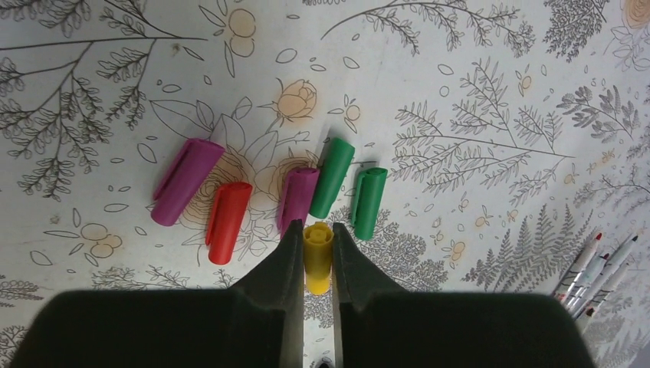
| shallower of the translucent greenish pen cap at (371,180) and the white pen at (574,272) | translucent greenish pen cap |
| the translucent greenish pen cap at (371,180) length (centimetres) | 4 |
